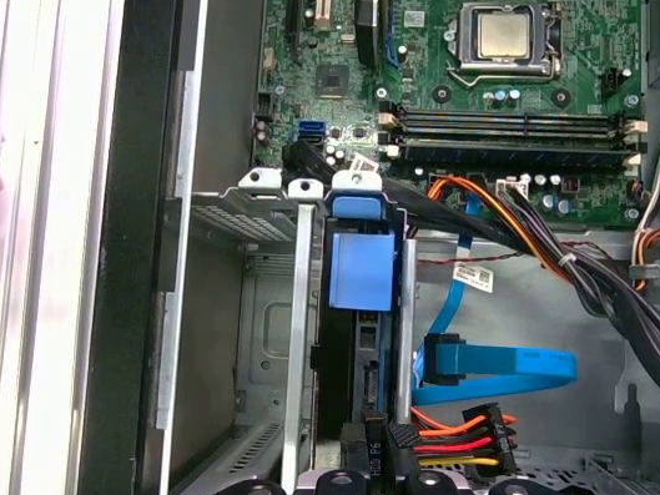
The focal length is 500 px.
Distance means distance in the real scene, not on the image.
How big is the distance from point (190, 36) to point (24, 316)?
27.1 cm

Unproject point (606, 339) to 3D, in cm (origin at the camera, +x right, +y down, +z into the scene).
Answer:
(17.8, 5.9, 30.9)

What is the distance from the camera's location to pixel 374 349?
174mm

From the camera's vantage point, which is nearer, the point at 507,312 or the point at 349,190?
the point at 349,190

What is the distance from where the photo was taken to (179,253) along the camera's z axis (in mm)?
167

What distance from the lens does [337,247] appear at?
0.566 ft

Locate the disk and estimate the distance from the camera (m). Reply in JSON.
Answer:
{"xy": [371, 375], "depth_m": 0.173}

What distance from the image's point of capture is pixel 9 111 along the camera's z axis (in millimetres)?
371

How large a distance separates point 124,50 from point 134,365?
4.16 inches

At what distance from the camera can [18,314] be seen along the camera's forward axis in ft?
1.153

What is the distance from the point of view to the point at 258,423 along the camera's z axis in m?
0.313

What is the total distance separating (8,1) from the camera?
38.3cm

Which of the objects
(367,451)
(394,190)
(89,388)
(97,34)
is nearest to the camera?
(367,451)

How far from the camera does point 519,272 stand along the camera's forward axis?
1.048ft

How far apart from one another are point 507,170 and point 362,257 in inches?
6.81

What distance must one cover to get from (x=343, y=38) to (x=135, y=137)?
0.204m

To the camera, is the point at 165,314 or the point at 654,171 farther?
the point at 654,171

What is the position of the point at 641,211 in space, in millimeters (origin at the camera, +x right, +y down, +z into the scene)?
(192, -22, 297)
